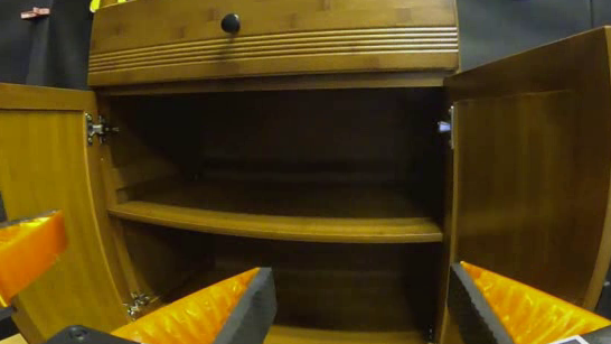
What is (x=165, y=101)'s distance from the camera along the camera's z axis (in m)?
0.734

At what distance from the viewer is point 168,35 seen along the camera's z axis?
44.8 cm

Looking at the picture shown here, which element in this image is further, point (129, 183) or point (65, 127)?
point (129, 183)

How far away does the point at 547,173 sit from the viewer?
0.625 ft

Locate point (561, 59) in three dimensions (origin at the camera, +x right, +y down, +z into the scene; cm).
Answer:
(14.3, -6.6, 15.4)

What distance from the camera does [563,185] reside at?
17.2 cm

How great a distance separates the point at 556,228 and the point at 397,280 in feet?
2.371

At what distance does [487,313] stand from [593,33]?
152 millimetres

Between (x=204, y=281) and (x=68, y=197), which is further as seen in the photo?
(x=204, y=281)

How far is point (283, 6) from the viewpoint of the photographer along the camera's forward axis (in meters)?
0.410

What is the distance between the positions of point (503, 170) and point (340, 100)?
0.616m

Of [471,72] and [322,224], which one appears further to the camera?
[322,224]

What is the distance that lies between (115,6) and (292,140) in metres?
0.546

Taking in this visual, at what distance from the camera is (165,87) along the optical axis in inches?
18.76

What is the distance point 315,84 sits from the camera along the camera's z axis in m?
0.437

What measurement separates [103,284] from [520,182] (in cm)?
63.2

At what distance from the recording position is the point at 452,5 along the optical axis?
0.366 metres

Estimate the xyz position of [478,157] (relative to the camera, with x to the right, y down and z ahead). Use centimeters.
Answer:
(16.7, -1.1, 31.9)

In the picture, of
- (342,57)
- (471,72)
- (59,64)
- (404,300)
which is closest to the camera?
(471,72)

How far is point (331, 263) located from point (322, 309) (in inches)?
7.33

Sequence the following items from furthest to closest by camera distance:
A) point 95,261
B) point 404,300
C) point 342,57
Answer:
point 404,300 → point 95,261 → point 342,57

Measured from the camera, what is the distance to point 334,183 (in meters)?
0.831

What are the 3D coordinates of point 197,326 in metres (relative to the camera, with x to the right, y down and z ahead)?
(-0.038, 0.062, 0.110)
